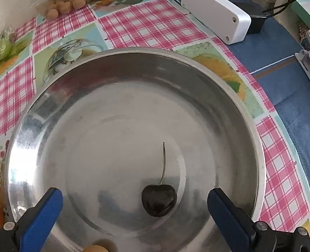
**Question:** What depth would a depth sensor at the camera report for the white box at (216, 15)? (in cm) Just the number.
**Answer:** 18.2

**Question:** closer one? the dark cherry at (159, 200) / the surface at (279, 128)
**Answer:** dark cherry at (159, 200)

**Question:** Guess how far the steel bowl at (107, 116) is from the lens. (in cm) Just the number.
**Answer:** 16.5

